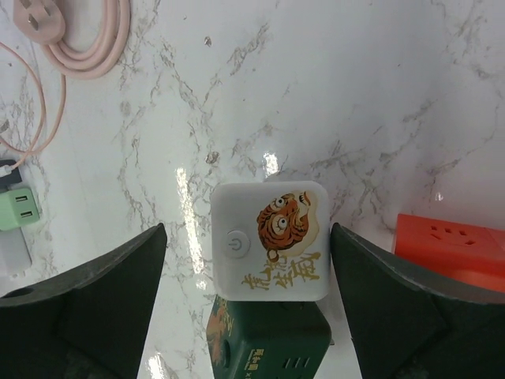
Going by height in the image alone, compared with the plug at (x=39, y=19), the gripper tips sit lower.
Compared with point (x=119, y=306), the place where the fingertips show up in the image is higher.
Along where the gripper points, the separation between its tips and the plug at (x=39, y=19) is 7.5 inches.
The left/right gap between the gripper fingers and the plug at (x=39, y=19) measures 6.7 inches to the left.
